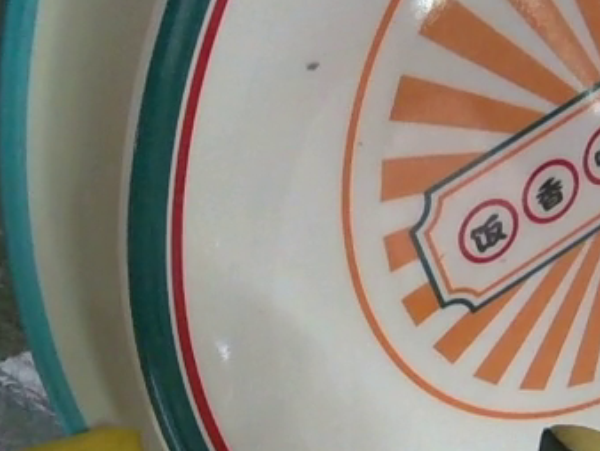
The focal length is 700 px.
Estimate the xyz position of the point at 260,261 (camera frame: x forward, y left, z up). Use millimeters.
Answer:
(95, 5, -5)

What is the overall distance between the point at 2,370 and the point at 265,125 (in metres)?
0.06

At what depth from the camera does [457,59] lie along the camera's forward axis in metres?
0.10

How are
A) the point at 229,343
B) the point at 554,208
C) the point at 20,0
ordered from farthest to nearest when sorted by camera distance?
the point at 554,208
the point at 229,343
the point at 20,0

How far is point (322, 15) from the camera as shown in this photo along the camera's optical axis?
3.38 inches

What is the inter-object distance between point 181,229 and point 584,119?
68 mm

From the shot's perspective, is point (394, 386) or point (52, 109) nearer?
point (52, 109)

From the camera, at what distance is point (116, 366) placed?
0.09 meters

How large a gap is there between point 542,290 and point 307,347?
4.6 centimetres

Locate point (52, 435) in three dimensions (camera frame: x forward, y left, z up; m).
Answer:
(0.115, 0.040, -0.034)

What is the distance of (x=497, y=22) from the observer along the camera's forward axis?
98mm

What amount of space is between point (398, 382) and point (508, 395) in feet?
0.09

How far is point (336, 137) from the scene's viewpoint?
9.5 cm

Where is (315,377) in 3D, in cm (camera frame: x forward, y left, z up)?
(10.7, -0.2, -2.3)

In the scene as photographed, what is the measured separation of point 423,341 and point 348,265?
23 mm

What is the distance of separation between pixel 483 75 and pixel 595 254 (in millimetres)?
45

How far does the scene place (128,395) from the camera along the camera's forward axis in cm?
9.1

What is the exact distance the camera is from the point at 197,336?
0.09 metres

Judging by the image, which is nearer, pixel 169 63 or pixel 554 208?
pixel 169 63

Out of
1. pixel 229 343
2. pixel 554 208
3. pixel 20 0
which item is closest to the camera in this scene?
pixel 20 0

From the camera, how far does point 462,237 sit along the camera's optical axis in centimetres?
11.2

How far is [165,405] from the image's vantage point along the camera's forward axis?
9.2 cm

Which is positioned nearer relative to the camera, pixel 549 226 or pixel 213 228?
pixel 213 228
